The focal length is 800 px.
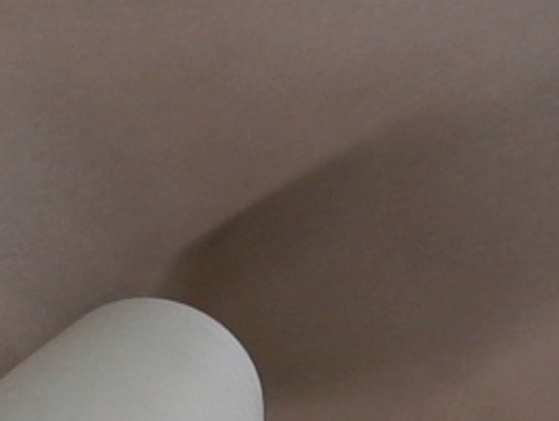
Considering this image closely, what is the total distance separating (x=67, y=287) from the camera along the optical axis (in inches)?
9.54

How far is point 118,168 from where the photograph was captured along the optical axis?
0.23m

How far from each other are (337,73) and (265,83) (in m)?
0.02

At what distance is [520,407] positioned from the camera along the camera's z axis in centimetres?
24.1

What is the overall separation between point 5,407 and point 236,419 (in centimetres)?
4.9

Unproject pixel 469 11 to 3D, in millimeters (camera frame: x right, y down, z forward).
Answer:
(51, -53, 217)

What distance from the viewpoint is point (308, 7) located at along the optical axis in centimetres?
21.9

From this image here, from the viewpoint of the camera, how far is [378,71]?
0.22m

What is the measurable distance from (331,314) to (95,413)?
114 millimetres

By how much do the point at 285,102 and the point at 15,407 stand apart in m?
0.12

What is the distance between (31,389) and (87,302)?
0.330ft

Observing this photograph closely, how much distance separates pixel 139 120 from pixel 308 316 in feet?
0.25

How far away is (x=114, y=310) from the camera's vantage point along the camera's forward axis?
194mm

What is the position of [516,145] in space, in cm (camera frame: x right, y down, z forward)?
(6.7, -1.8, 22.4)

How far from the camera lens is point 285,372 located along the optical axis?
244 mm

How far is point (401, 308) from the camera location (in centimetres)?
23.7

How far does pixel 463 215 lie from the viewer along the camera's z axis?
0.23 meters

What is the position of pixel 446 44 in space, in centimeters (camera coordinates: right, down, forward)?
(4.6, -4.5, 21.9)
